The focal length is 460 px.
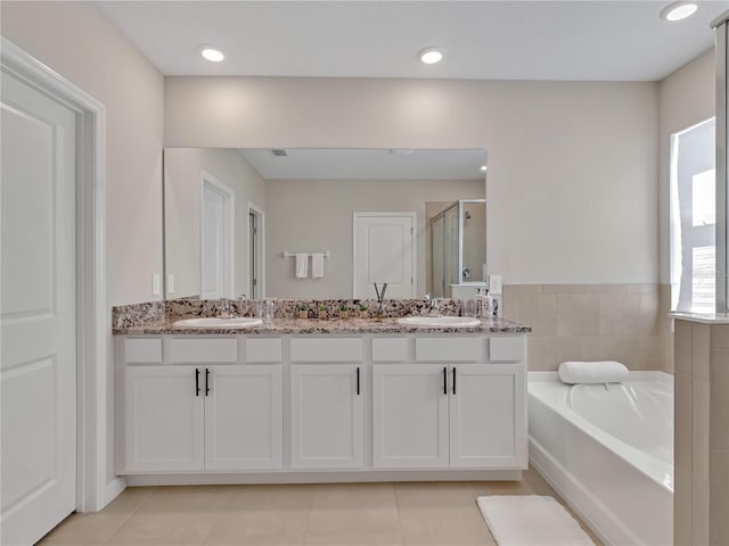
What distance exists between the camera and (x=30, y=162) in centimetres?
188

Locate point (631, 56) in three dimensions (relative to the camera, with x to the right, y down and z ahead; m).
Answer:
(1.57, -1.27, 2.71)

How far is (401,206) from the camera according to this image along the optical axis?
2.98m

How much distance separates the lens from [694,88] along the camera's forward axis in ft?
9.00

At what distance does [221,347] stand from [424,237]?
4.60 ft

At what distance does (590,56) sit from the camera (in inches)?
106

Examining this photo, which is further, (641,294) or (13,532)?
(641,294)

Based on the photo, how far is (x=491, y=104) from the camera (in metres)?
3.00

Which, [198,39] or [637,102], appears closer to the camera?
[198,39]

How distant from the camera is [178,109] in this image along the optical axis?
2.93 meters

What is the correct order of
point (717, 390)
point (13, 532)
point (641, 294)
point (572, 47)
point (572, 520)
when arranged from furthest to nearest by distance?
1. point (641, 294)
2. point (572, 47)
3. point (572, 520)
4. point (13, 532)
5. point (717, 390)

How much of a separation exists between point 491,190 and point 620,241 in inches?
36.6

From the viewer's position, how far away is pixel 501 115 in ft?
9.86

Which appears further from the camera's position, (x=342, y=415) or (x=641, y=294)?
(x=641, y=294)

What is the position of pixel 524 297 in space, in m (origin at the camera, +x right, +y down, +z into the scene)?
(1.05, 0.16, 3.03)

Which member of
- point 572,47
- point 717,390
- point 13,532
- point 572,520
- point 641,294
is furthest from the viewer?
point 641,294

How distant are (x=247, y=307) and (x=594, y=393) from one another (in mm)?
2268

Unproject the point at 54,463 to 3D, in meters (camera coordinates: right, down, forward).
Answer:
(-1.37, 0.84, 2.04)

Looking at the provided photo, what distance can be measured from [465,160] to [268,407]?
194cm

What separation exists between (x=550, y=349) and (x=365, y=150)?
180cm

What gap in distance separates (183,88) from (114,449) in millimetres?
2166

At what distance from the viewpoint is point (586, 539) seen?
77.7 inches

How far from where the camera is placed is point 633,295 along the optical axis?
10.1 ft
